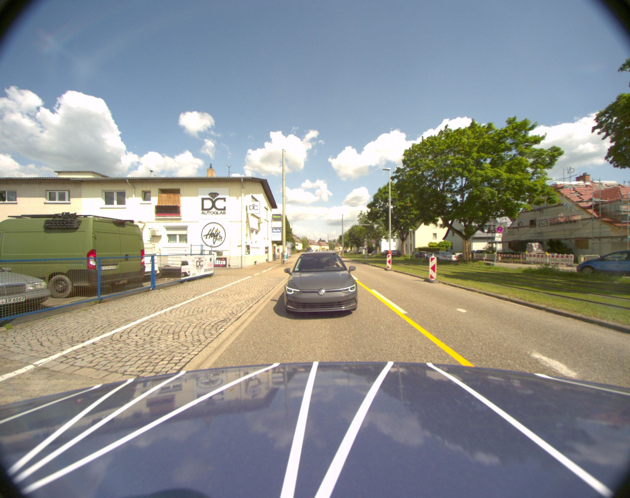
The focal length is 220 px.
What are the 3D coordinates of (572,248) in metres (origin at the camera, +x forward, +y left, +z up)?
(24.75, -28.66, 0.33)

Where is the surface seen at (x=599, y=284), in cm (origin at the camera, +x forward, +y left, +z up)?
(1016, -1300, -152)

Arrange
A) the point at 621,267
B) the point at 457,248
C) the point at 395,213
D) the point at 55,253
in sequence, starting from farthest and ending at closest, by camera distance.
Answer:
1. the point at 457,248
2. the point at 395,213
3. the point at 621,267
4. the point at 55,253

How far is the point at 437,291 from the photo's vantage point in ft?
27.9

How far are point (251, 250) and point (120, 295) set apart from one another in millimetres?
11724

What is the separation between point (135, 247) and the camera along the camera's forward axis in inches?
327

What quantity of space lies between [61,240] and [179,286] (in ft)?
13.0

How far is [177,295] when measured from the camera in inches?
310

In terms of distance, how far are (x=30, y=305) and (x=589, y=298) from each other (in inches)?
625

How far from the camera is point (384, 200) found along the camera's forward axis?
37.8 meters

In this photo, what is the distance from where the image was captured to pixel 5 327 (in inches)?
164

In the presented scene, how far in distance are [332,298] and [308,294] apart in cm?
53

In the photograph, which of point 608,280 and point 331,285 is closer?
point 331,285

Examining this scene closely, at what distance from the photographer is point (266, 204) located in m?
25.1

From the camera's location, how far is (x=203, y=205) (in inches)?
699

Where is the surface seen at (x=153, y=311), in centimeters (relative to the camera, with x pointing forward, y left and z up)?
(590, 435, -159)

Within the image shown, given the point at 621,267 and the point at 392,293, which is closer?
the point at 392,293

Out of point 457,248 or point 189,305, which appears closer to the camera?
point 189,305

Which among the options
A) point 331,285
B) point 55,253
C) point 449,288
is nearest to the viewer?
point 331,285

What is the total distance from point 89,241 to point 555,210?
1642 inches

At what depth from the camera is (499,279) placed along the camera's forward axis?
1221 cm

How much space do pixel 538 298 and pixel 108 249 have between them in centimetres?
1432

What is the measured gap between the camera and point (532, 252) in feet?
84.4
